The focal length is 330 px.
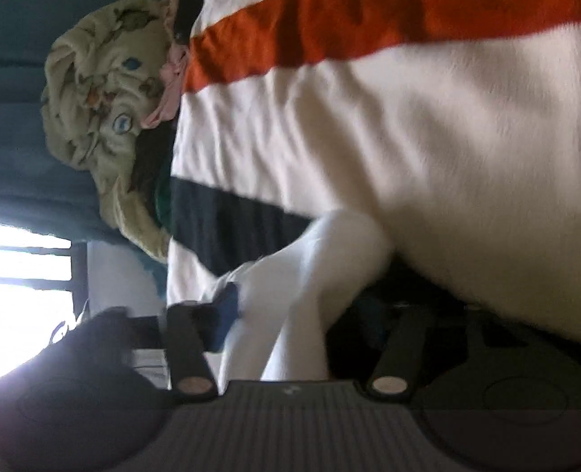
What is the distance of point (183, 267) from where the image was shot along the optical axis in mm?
402

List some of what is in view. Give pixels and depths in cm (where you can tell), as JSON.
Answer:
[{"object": "striped bedspread", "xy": [467, 135], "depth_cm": 10.8}, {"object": "white garment", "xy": [315, 265]}]

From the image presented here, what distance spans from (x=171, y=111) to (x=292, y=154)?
3.089ft

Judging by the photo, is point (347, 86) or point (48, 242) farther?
point (48, 242)

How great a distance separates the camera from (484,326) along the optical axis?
2.94 inches

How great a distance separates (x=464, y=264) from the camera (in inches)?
4.39

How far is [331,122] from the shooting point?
178 millimetres

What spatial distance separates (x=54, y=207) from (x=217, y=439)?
1.581m

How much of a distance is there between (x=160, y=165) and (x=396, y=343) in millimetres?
1120

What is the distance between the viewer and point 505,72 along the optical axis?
93 mm

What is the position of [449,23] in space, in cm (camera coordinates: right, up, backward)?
(7.0, 9.2, -11.2)

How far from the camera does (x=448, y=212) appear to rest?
115 millimetres

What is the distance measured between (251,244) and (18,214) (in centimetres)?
147.6

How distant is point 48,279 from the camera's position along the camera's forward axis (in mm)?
1432

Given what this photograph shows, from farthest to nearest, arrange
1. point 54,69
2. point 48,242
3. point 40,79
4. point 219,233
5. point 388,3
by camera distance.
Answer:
point 48,242 > point 40,79 > point 54,69 > point 219,233 > point 388,3

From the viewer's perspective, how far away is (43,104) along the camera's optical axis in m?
1.035

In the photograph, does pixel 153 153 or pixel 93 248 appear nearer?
pixel 153 153

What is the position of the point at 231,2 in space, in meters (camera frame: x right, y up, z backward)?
(-0.066, 0.251, -0.292)
